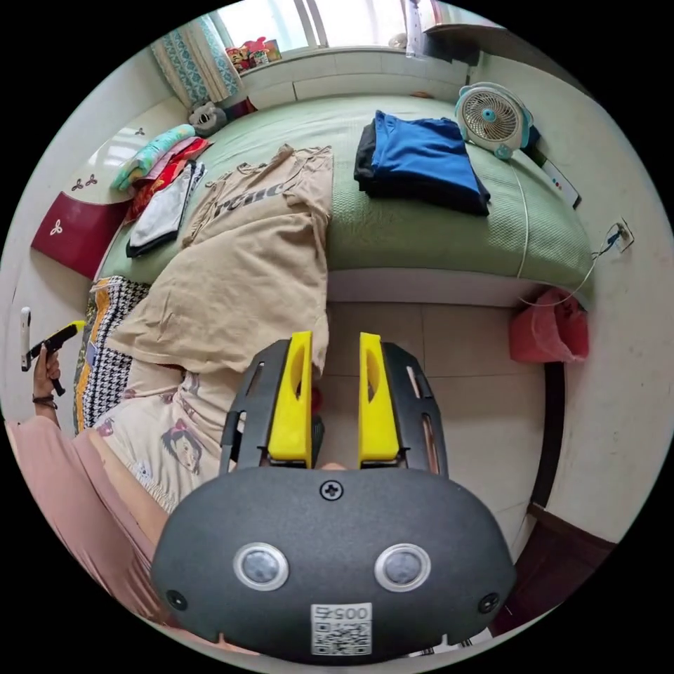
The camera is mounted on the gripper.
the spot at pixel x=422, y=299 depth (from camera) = 0.663 metres
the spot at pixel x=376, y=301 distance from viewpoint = 0.724 metres
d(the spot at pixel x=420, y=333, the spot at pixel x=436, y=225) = 0.455 metres
